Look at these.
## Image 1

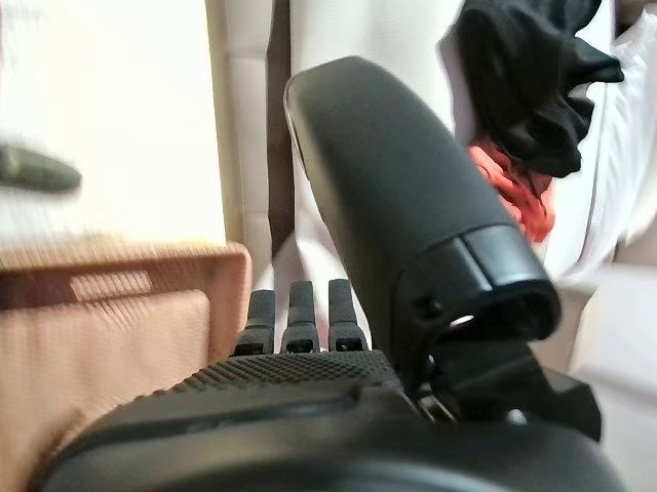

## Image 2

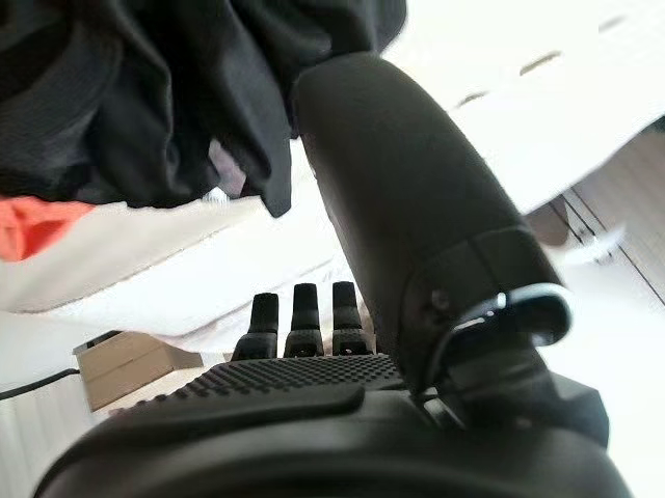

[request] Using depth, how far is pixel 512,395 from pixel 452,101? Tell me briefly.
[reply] Around 455 mm, point to point.
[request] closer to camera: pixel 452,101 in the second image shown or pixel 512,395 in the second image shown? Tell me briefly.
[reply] Pixel 512,395 in the second image shown, I think.
